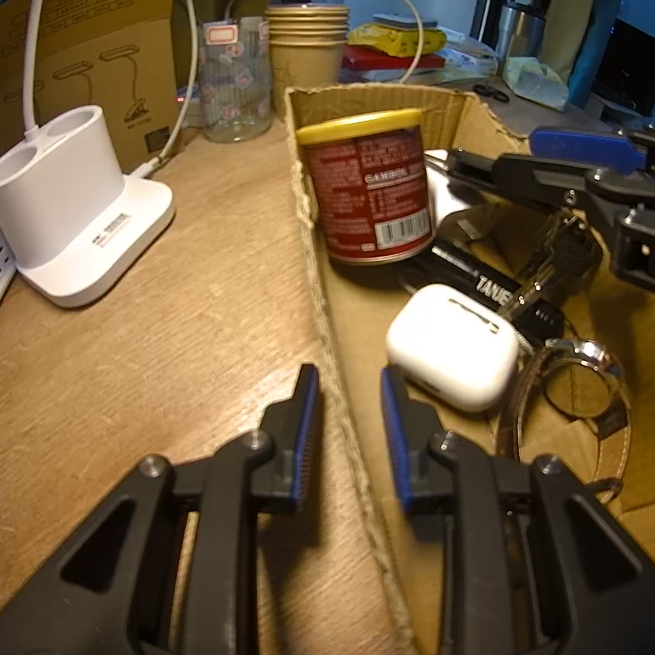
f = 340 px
i need the depth for the red can
[millimeters]
approx. 124 millimetres

Give me the width of the red can, please. [millimeters]
approx. 48 millimetres

What depth does the camera see the wristwatch at (millimeters)?
approx. 106 millimetres

If you measured straight from the red can at (365,161) to the wristwatch at (610,422) with a ruler, what would you get (millimeters)?
approx. 151 millimetres

